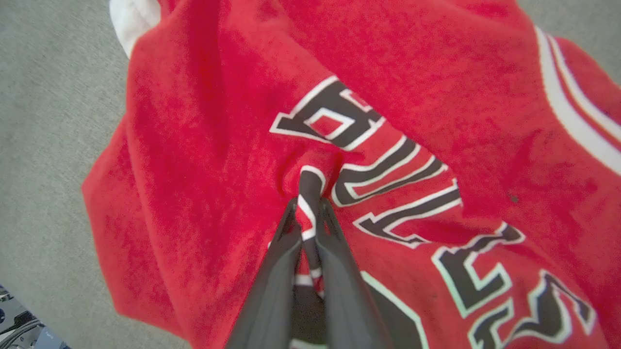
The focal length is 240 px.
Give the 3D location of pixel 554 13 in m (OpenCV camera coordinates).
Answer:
(0.143, -0.093, 0.128)

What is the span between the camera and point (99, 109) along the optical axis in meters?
0.126

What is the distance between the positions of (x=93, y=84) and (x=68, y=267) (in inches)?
4.08

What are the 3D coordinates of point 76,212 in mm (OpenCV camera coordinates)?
(-128, 21, 128)

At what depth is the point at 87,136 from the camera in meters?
0.126

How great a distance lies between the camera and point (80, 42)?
12.7 cm

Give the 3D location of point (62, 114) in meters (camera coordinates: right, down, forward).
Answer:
(-0.136, -0.033, 0.128)

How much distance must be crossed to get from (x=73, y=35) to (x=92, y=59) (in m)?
0.021

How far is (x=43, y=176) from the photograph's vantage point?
0.424 feet

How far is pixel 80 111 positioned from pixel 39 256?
88 mm

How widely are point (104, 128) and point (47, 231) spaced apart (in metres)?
0.070

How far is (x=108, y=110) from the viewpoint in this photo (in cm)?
12.5

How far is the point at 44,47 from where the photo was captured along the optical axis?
0.129 meters

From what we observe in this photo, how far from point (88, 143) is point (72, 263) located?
0.225 ft

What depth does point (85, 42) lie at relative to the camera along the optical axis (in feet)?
0.418

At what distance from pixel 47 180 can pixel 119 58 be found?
0.263 ft

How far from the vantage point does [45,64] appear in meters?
0.129

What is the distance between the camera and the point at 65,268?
0.130 m
